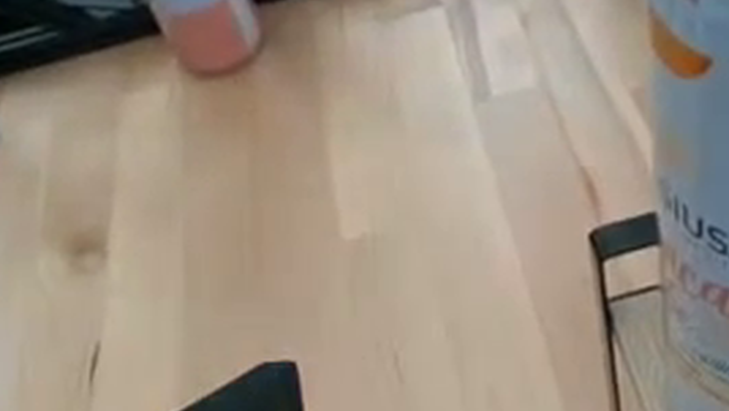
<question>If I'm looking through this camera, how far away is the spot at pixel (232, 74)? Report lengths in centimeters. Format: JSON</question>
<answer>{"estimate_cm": 65}</answer>
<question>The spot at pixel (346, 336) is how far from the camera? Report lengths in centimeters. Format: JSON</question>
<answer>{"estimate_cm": 47}</answer>
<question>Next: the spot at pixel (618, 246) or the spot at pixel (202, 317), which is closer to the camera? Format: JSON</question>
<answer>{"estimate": "spot at pixel (618, 246)"}</answer>
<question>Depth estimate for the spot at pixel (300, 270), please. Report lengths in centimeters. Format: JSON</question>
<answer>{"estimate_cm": 51}</answer>
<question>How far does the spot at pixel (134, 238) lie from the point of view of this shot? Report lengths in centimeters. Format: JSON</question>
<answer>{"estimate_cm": 56}</answer>
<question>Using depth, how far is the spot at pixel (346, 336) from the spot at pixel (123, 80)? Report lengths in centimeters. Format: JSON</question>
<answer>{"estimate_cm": 31}</answer>
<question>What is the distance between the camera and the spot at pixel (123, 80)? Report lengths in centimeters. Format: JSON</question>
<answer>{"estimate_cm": 68}</answer>
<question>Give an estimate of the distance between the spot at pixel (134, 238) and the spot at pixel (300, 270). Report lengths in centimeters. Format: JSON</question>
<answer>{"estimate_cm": 12}</answer>
